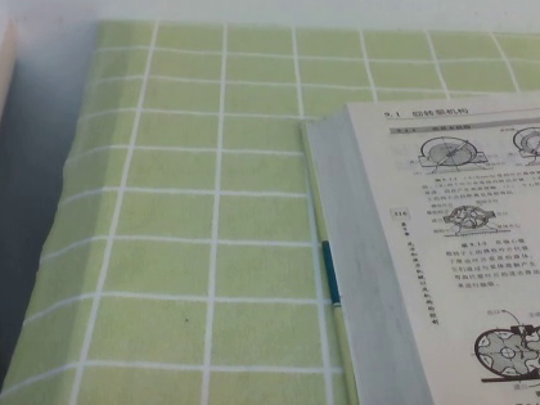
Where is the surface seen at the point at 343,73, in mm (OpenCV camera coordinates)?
(51, -88, 539)

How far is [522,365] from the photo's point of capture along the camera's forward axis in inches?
11.56

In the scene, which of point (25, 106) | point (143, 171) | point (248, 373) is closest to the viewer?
point (248, 373)

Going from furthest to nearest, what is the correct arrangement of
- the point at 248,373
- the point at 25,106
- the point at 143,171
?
the point at 25,106, the point at 143,171, the point at 248,373

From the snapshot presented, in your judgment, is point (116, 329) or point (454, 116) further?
point (454, 116)

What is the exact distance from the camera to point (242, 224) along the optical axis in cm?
39.6

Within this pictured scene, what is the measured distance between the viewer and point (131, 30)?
1.892 feet

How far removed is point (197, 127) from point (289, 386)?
0.683ft

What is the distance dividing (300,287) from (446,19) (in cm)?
32.1

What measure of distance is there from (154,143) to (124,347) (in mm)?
163

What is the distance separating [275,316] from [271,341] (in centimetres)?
1.5

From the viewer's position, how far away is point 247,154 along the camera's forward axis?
0.451 meters

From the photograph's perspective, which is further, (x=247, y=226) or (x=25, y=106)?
(x=25, y=106)

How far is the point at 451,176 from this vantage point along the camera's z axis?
402 millimetres

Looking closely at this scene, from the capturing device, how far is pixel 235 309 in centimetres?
34.4

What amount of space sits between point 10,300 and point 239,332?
49.0cm

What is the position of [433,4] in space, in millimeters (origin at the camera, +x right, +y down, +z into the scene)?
(123, -148, 589)

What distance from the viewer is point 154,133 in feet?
1.524

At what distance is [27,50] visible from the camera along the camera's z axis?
606 mm

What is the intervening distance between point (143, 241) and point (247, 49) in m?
0.225

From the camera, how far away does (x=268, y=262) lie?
0.372 metres

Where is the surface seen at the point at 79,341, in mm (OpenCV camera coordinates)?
(-79, 58, 324)

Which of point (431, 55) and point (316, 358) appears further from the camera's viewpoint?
point (431, 55)
